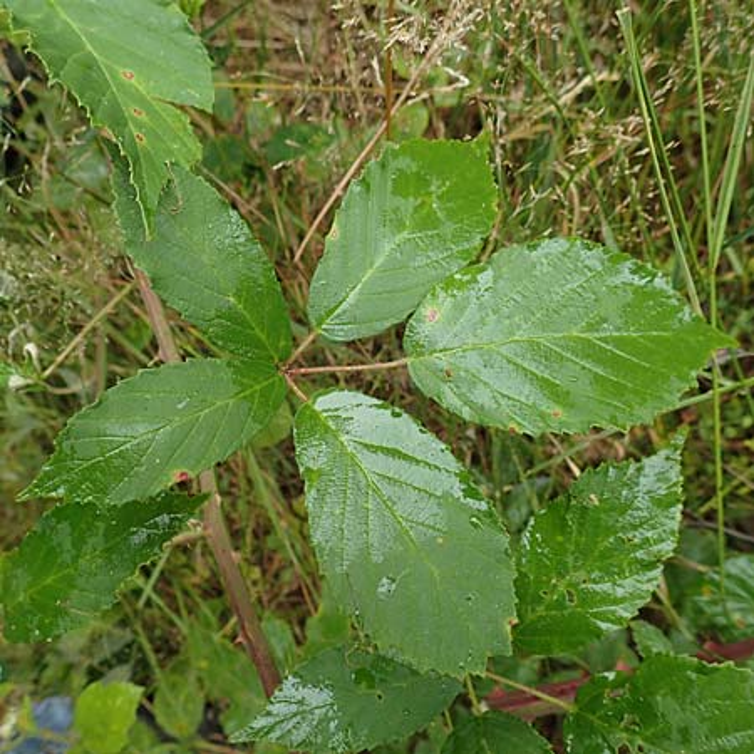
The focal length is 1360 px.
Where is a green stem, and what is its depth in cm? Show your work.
Location: (347, 367)
Edges: (285, 372), (407, 362)
Apparent size = √((407 - 285)² + (372 - 362)²) = 122 px
True size ≈ 3.6 cm
Distance = focal length × true size / apparent size = 1360 × 3.6 / 122 = 40.1 cm
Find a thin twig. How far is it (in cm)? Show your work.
Location: (216, 518)
Edges: (139, 270), (270, 692)
Apparent size = √((270 - 139)² + (692 - 270)²) = 442 px
True size ≈ 14.1 cm
Distance = focal length × true size / apparent size = 1360 × 14.1 / 442 = 43.4 cm
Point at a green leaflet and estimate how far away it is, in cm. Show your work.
Location: (557, 340)
Edges: (406, 340), (731, 340)
Apparent size = 731 - 406 = 325 px
True size ≈ 9.2 cm
Distance = focal length × true size / apparent size = 1360 × 9.2 / 325 = 38.5 cm
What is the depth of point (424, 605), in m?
0.371
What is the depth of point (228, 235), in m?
0.397
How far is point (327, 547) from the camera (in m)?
0.377
